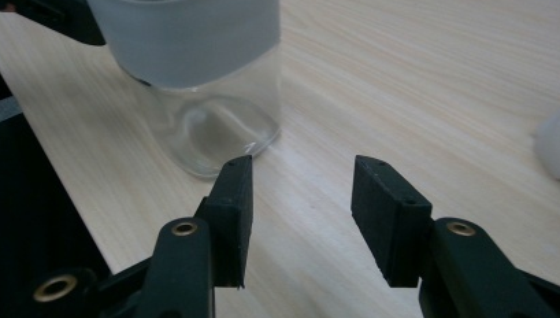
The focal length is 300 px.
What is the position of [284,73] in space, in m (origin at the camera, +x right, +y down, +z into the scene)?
(0.003, -0.070, 0.242)

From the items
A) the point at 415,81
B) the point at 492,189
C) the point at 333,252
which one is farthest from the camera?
the point at 415,81

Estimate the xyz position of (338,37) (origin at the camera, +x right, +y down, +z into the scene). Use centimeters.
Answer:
(5.5, -11.2, 27.6)

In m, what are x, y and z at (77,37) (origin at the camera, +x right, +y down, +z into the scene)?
(-0.108, -0.065, 0.157)

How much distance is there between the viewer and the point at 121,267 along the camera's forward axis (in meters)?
0.140

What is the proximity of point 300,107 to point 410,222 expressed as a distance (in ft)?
0.505

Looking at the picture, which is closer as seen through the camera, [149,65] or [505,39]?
[149,65]

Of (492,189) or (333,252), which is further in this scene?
(492,189)

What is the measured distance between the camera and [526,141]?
0.192 m

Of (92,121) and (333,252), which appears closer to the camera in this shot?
(333,252)

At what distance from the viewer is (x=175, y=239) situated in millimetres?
63

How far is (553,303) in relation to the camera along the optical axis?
0.060 m

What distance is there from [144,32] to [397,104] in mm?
174

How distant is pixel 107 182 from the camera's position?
6.84 inches

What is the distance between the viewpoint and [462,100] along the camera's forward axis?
8.59 inches

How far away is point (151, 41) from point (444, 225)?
0.360ft

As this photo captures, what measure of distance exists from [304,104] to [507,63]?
0.179 meters

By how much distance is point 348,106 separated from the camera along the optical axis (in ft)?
0.705

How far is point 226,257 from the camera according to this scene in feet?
0.240

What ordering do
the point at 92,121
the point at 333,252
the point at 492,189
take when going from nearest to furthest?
the point at 333,252 < the point at 492,189 < the point at 92,121

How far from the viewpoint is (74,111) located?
21.5 centimetres

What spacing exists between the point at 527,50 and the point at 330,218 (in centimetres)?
25.1
